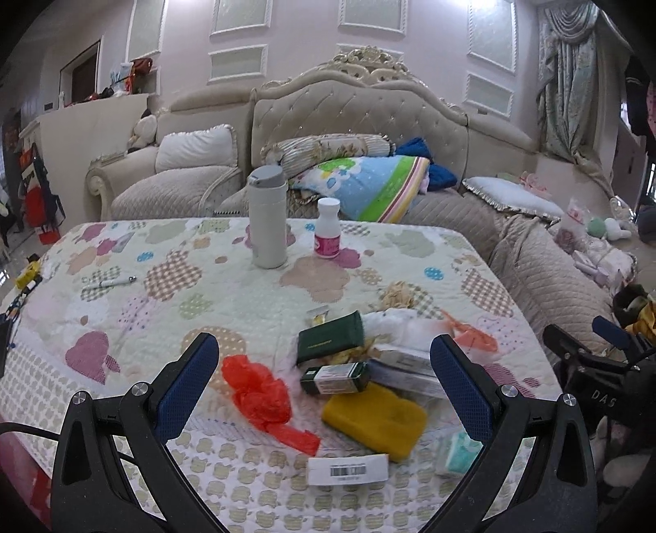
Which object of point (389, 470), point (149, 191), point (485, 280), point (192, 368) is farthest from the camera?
point (149, 191)

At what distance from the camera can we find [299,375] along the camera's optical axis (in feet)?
0.911

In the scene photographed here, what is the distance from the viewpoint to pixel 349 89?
4.233 ft

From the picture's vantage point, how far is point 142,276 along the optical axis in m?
0.392

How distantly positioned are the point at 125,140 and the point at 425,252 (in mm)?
2040

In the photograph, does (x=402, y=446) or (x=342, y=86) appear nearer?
(x=402, y=446)

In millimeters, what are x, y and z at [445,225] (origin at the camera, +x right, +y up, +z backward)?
(559, 198, -1072)

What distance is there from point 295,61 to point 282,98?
0.365 metres

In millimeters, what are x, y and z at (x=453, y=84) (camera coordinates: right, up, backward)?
(953, 1362, -1316)

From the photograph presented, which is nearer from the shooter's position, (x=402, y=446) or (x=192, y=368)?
(x=192, y=368)

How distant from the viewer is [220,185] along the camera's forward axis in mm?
1309

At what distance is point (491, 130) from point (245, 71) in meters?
1.865

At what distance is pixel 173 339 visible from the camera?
0.295m

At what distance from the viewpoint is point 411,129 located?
132.7 centimetres

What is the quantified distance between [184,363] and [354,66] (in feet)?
6.053

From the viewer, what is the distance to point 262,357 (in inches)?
11.56

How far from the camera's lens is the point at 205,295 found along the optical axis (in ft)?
1.221

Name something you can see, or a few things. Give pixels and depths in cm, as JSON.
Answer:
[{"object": "table", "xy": [205, 254], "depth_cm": 46.6}]
